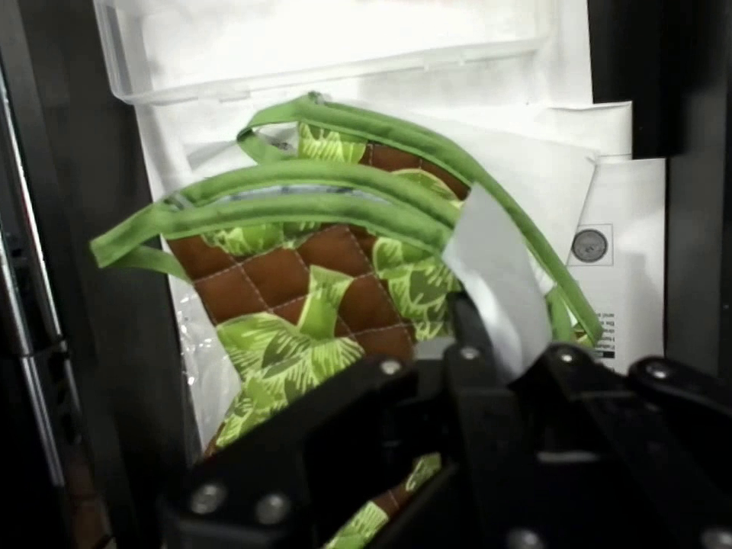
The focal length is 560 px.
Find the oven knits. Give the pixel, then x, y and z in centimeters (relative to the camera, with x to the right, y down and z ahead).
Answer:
[273, 277], at (-3.1, 0.1, 19.2)

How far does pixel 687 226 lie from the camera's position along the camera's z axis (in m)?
0.225

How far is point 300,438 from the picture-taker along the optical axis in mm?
97

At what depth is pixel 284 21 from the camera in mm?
273

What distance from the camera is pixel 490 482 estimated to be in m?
0.080

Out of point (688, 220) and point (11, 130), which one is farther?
point (11, 130)

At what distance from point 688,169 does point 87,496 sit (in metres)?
0.353

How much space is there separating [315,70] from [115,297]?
5.72 inches

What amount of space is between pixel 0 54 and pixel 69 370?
17.1 cm

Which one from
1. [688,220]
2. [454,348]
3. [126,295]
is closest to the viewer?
[454,348]

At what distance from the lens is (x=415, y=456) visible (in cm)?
12.3

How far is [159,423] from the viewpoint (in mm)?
294

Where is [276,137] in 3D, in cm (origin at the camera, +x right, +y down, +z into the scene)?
(-4.3, -6.7, 27.4)

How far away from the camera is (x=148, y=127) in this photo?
290 millimetres

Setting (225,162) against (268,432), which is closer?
(268,432)

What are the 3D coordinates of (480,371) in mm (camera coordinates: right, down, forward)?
(25, 21, 120)

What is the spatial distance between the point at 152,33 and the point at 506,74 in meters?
0.175

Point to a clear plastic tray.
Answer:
[357,72]

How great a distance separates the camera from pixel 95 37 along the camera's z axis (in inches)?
10.31
